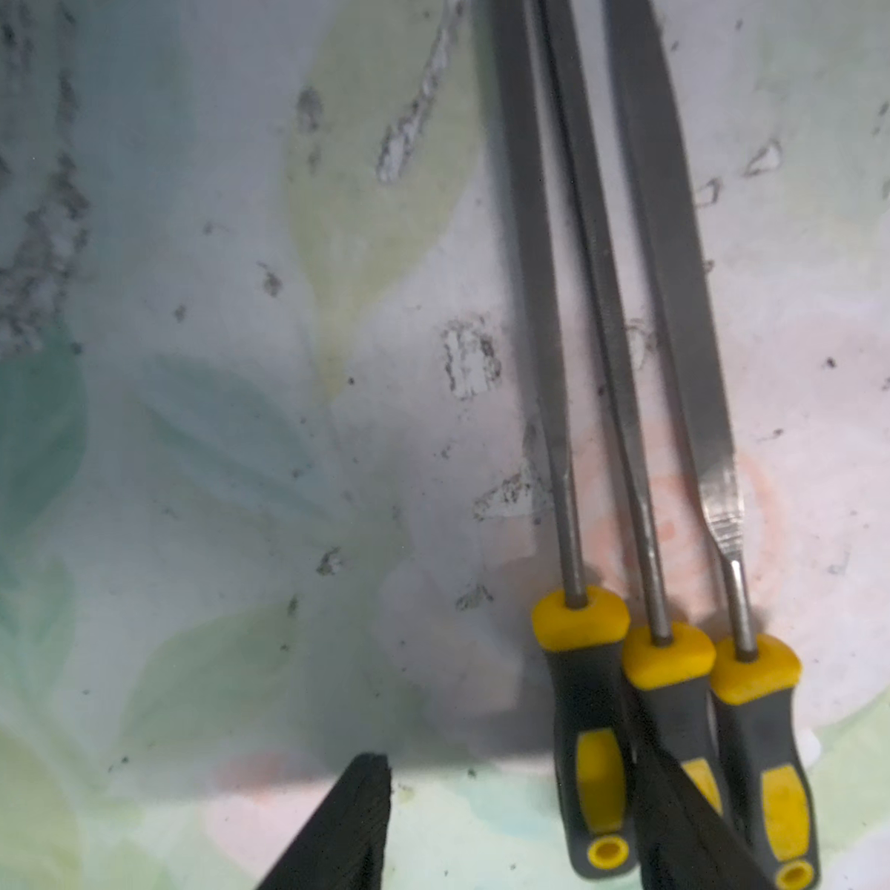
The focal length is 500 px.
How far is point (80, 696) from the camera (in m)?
0.093
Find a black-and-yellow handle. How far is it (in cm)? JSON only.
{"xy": [765, 776], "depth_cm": 9.7}
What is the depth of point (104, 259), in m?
0.071
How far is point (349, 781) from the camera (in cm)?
8.3
